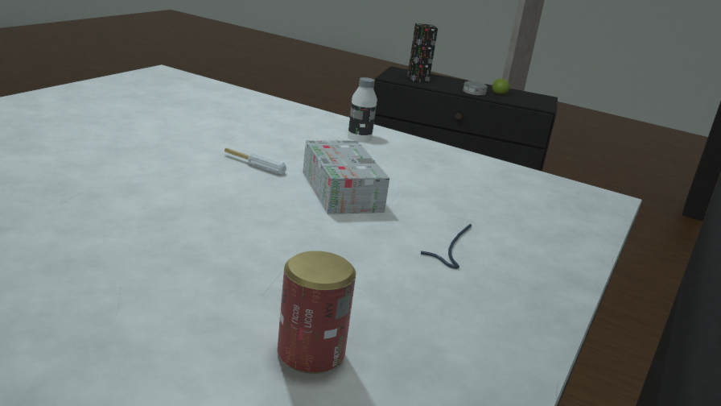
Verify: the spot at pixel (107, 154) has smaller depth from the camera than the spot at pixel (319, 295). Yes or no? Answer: no
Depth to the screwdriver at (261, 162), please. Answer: 1192 mm
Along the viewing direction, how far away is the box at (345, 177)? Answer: 1051 mm
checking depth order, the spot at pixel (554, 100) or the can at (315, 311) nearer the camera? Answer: the can at (315, 311)
